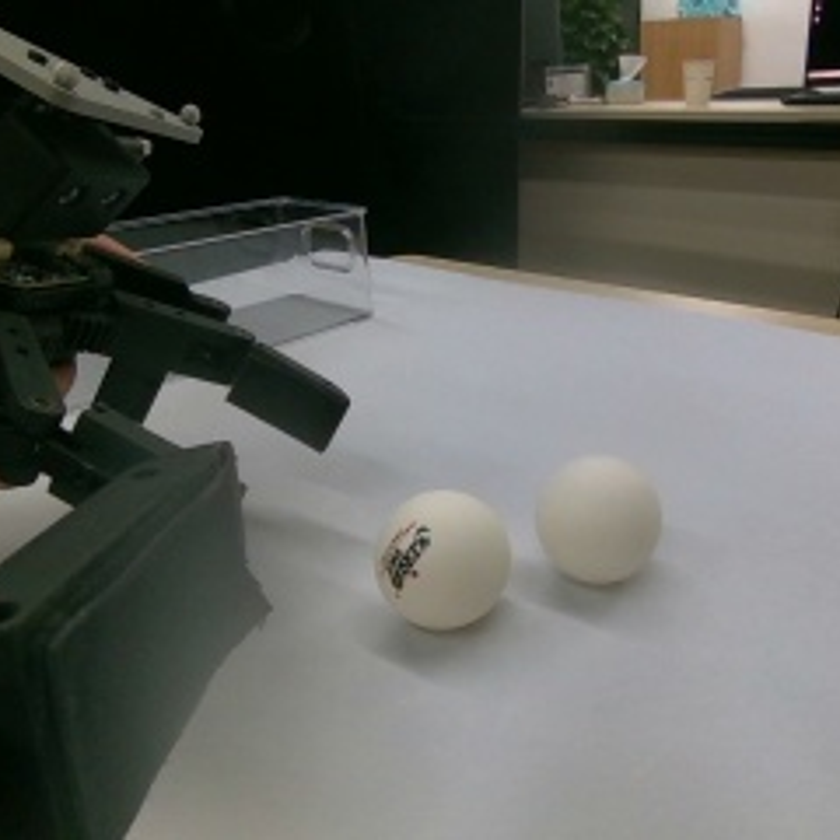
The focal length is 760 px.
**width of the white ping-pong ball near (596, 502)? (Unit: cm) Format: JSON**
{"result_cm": 3.7}

